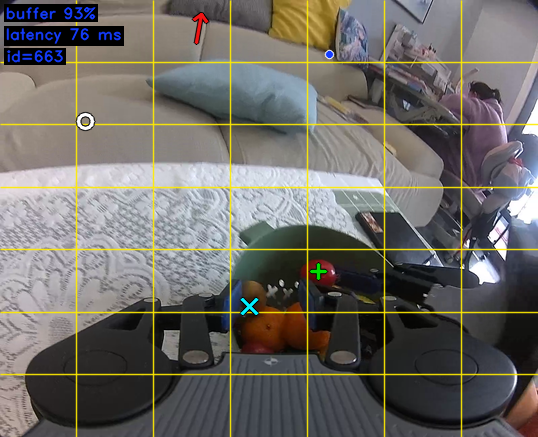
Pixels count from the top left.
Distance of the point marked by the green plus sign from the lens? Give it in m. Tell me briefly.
Maybe 0.213 metres.
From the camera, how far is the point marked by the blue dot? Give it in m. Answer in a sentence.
The point marked by the blue dot sits about 1.105 metres away.
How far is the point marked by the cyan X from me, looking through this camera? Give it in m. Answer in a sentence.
It's roughly 0.213 metres from the lens.
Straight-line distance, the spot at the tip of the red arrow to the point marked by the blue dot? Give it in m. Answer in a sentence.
I'd say 0.701 metres.
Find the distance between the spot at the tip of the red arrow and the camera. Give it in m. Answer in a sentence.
The depth is 0.777 metres.
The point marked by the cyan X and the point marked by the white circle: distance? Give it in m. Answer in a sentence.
I get 0.529 metres.
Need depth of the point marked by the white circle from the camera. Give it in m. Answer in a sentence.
It's 0.408 metres away.
